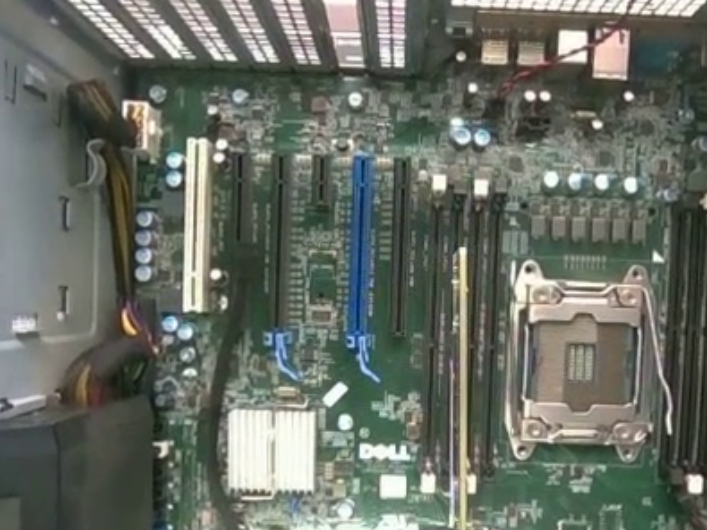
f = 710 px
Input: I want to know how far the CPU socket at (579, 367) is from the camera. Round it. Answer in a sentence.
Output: The distance from the camera to the CPU socket at (579, 367) is 35 cm.
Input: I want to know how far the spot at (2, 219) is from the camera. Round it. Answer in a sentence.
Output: The distance from the camera to the spot at (2, 219) is 27 cm.
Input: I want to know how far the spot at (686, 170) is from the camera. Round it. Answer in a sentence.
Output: The distance from the camera to the spot at (686, 170) is 36 cm.
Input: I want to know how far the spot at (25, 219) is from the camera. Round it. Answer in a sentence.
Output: The distance from the camera to the spot at (25, 219) is 28 cm.
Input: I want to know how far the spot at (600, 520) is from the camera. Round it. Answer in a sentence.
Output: The distance from the camera to the spot at (600, 520) is 35 cm.
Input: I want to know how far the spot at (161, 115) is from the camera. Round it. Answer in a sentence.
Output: The distance from the camera to the spot at (161, 115) is 38 cm.
